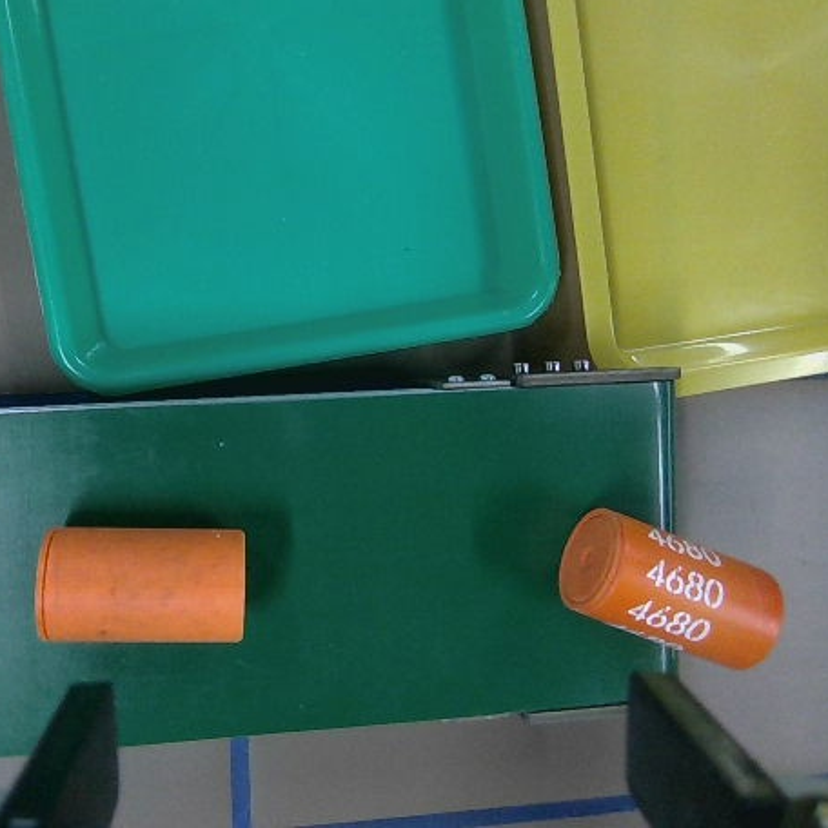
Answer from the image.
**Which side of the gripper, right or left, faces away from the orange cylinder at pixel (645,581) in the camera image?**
Left.

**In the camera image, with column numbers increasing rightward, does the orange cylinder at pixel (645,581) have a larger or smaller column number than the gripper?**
Larger.

